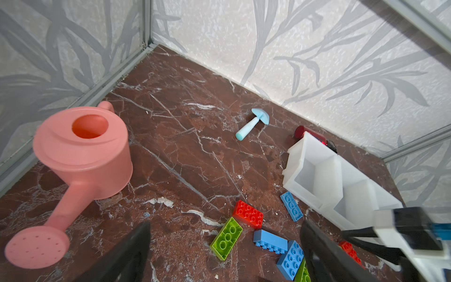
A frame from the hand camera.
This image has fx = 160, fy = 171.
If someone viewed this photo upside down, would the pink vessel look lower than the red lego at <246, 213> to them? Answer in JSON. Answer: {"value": "yes"}
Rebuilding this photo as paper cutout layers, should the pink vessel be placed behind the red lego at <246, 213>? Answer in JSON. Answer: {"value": "no"}
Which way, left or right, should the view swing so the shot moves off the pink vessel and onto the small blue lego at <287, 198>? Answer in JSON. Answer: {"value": "right"}
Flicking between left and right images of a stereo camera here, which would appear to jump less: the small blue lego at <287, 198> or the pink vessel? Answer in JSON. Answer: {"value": "the small blue lego"}
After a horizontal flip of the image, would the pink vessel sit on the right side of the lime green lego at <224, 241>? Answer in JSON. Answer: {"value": "yes"}
